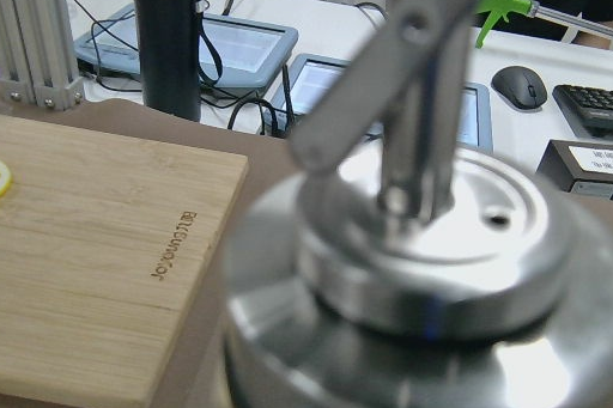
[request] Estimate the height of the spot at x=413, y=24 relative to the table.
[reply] 255 mm.
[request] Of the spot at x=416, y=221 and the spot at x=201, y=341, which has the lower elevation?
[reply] The spot at x=201, y=341.
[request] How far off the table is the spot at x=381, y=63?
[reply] 247 mm.
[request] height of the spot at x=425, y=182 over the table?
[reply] 217 mm.
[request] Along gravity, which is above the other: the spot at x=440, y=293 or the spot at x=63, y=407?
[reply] The spot at x=440, y=293.
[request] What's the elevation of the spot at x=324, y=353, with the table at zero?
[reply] 187 mm.
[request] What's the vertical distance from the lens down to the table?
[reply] 296 mm.
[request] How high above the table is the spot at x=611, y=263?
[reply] 194 mm.
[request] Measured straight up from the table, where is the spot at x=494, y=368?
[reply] 191 mm.
